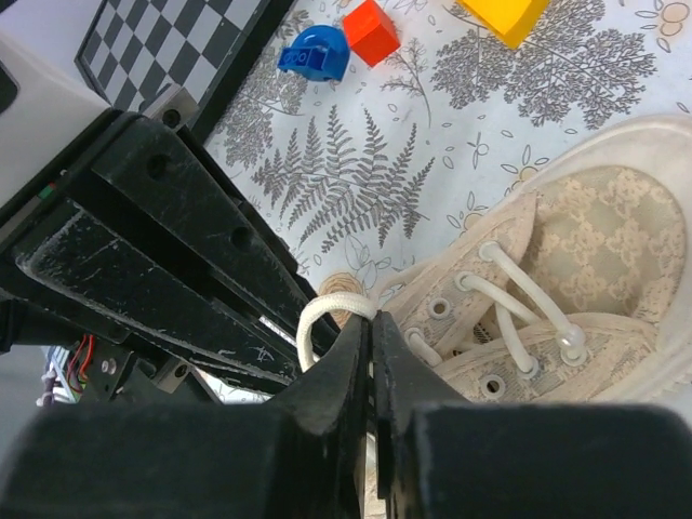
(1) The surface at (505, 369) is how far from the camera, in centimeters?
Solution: 17cm
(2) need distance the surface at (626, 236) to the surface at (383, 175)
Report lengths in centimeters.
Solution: 16cm
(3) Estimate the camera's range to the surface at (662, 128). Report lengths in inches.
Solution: 6in
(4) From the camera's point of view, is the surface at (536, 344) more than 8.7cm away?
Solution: Yes
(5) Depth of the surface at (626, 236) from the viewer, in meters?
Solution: 0.17m
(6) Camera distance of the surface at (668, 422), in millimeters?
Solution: 31mm
